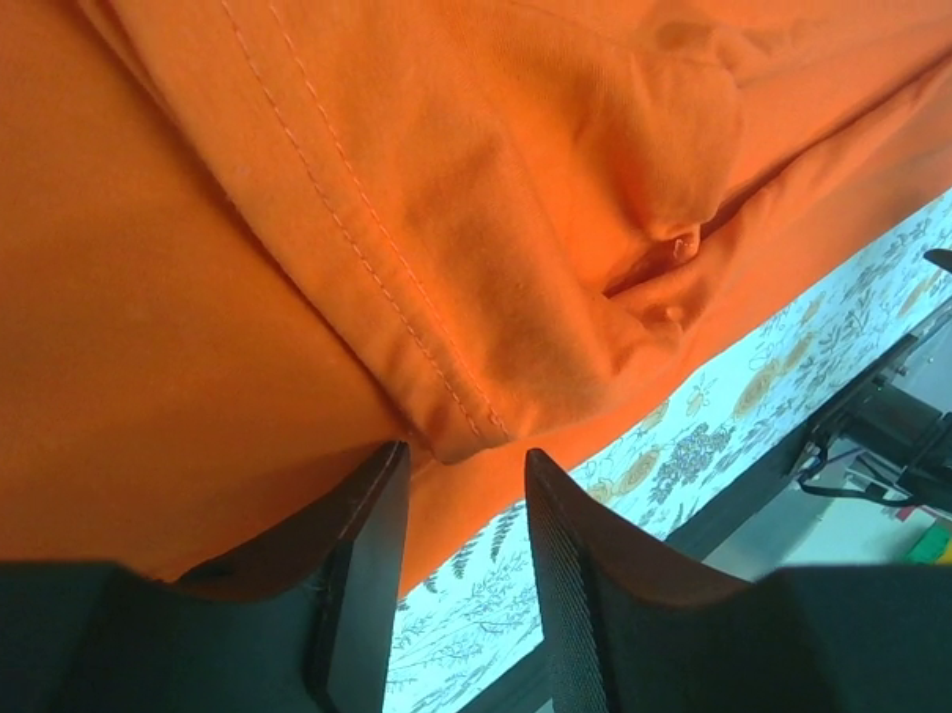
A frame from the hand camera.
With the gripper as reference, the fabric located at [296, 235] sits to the left.
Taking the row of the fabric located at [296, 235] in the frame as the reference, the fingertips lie below it.
